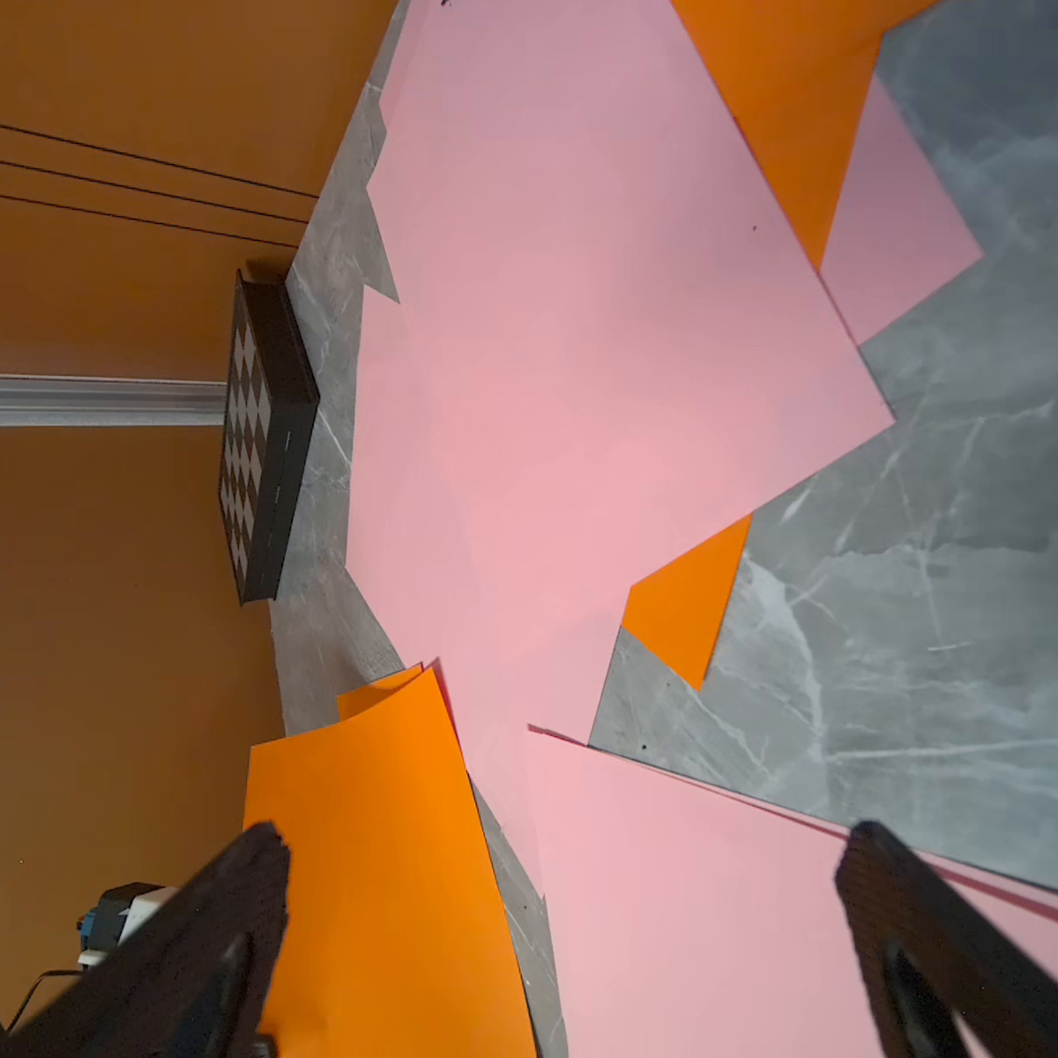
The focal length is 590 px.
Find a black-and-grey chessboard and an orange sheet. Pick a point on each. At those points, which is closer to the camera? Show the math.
Black-and-grey chessboard: at (274, 387), depth ≈ 49.8 cm
Orange sheet: at (398, 964), depth ≈ 35.7 cm
Comparison: 35.7 < 49.8
Closer: orange sheet
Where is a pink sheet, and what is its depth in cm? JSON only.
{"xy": [703, 945], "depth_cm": 20.7}
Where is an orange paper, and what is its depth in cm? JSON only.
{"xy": [674, 614], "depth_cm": 20.6}
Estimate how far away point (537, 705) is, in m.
0.278
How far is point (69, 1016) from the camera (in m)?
0.061
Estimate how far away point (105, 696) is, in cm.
68.6
